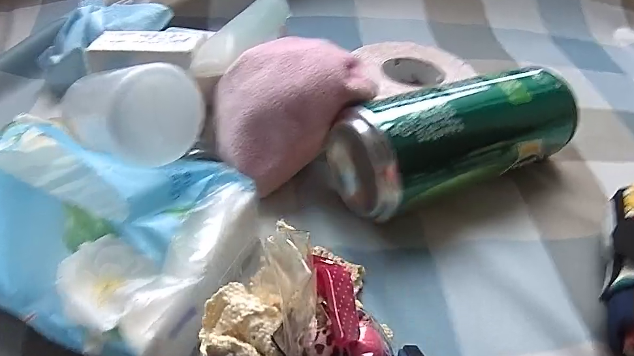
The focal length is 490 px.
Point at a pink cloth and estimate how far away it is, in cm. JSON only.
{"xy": [283, 93], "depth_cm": 21.4}
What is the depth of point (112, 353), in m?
0.15
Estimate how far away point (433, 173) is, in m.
0.21
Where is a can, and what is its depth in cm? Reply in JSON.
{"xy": [398, 152], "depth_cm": 19.8}
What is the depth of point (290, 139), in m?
0.22
